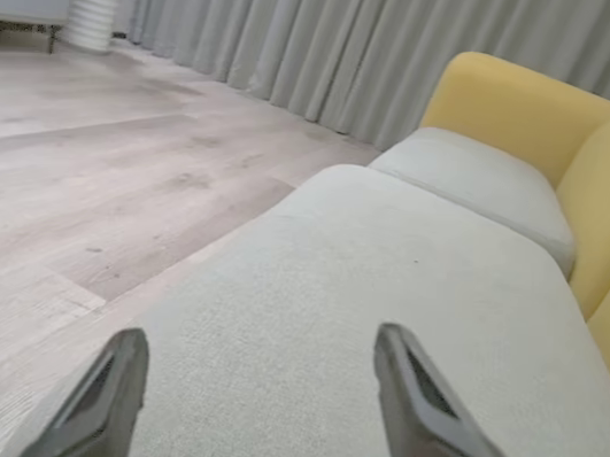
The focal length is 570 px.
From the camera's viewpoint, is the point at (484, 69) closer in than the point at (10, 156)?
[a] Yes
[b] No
[b] No
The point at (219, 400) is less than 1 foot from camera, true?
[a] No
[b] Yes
[a] No
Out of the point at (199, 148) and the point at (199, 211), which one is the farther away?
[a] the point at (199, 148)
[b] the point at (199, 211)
[a] the point at (199, 148)
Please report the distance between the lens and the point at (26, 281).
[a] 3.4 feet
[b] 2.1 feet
[a] 3.4 feet
